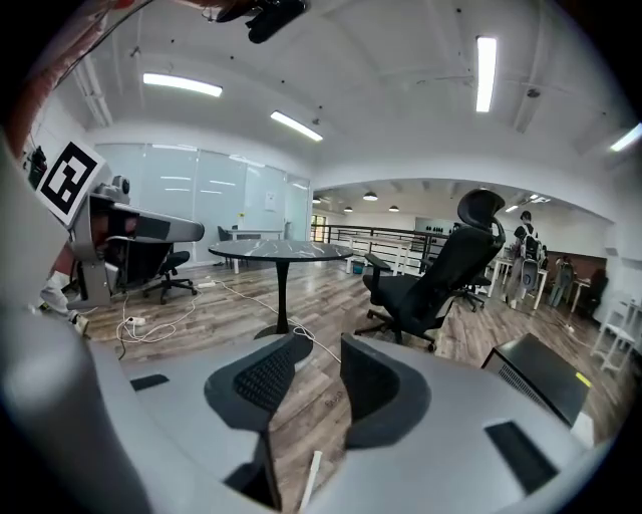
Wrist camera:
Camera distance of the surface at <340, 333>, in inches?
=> 44.7 in.
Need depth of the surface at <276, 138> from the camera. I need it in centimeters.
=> 301.1 cm.
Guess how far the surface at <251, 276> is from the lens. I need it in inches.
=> 89.7 in.
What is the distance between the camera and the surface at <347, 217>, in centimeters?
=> 557.2 cm.
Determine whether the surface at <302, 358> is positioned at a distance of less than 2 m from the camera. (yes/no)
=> Yes.
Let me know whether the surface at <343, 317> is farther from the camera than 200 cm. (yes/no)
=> No.
